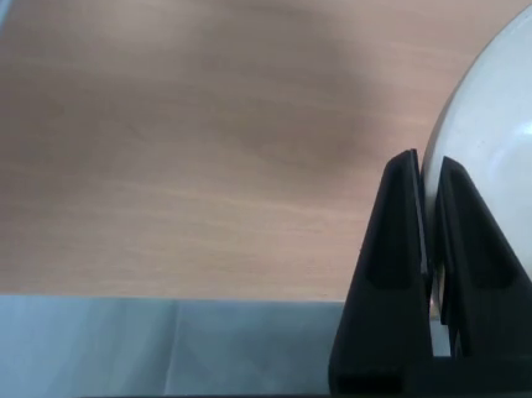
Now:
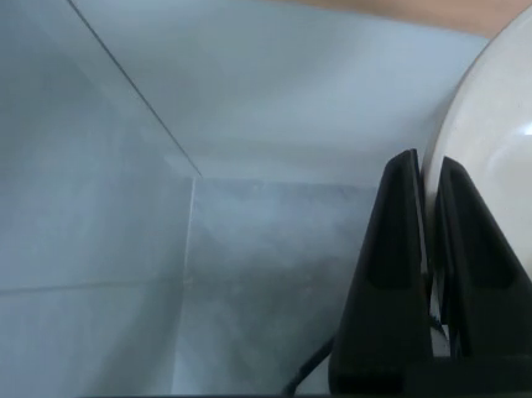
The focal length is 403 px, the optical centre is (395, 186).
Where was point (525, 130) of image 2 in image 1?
moved
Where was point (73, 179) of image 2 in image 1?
[55, 331]
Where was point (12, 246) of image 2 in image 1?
out of view
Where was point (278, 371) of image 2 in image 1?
out of view
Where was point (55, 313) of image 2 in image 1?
out of view
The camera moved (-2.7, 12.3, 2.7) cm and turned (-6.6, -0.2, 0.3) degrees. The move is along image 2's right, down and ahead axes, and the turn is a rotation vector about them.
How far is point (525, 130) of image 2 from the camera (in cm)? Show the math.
In image 1: it moved, so can't triangulate
Depth ≈ 16.5 cm
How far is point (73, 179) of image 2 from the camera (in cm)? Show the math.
In image 1: (55, 331)
Lens distortion: too large to triangulate
Depth ≈ 44.9 cm
